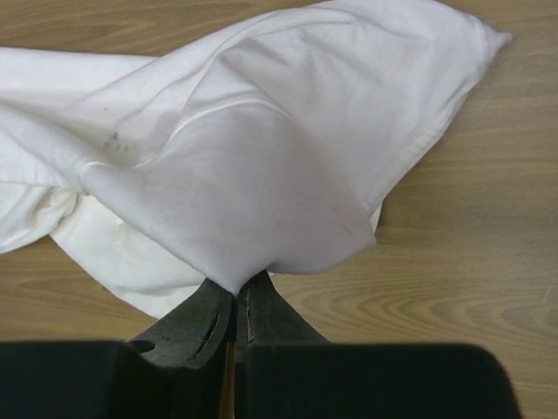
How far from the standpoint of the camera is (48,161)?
1.057ft

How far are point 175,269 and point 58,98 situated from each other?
0.168 metres

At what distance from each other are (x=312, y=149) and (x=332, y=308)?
4.92 inches

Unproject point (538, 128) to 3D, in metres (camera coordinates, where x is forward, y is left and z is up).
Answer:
(0.257, -0.147, 0.046)

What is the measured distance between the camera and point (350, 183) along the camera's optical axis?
10.18 inches

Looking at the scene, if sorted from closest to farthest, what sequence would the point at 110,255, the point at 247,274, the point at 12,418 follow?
the point at 12,418
the point at 247,274
the point at 110,255

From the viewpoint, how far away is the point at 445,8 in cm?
24.5

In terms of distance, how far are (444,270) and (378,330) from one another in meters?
0.061

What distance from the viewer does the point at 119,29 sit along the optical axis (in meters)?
0.327

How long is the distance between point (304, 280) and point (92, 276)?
177 mm

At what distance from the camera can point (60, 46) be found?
0.346 m

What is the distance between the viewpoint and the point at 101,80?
1.074 ft

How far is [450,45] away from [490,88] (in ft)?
0.120

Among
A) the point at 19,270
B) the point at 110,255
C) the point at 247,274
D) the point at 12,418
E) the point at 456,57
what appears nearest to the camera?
the point at 12,418

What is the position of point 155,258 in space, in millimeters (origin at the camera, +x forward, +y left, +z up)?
(316, 89, -36)

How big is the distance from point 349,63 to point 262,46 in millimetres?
53

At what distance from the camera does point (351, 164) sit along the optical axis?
25.9 centimetres

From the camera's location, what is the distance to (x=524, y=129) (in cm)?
25.9

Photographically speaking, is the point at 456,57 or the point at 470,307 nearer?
the point at 456,57

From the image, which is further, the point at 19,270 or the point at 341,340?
the point at 19,270

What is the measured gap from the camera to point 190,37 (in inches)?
12.25

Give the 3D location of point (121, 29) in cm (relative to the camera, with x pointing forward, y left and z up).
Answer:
(32.7, 11.9, 13.6)

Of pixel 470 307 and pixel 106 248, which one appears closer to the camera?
pixel 470 307
